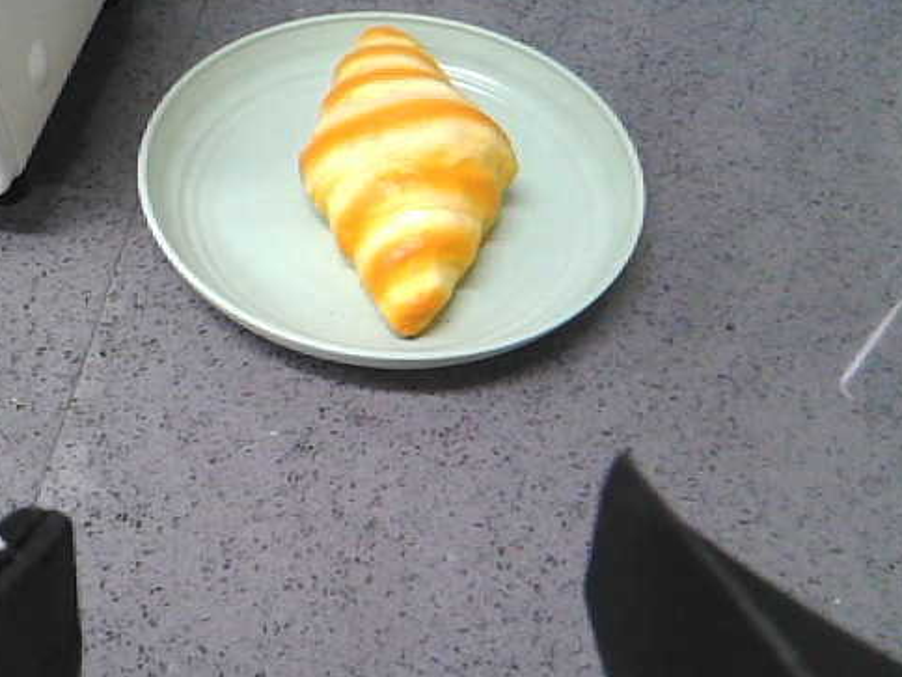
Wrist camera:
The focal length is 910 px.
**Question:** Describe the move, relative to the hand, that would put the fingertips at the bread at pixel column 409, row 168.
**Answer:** Right: 1.3 in, then up: 0.2 in, then forward: 8.9 in.

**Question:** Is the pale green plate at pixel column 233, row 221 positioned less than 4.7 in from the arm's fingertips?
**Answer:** No.

